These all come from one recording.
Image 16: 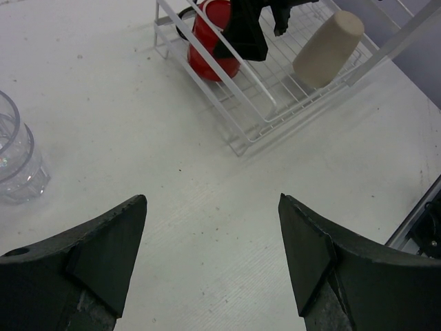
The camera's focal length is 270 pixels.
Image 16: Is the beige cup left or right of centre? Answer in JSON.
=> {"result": "right"}
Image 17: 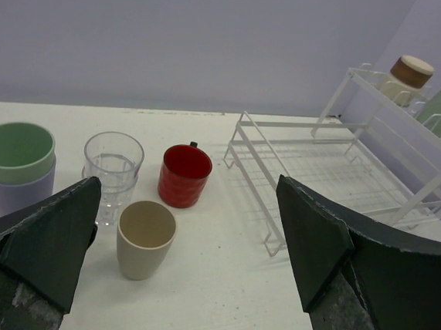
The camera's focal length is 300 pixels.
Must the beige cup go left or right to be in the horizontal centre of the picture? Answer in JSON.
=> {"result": "right"}
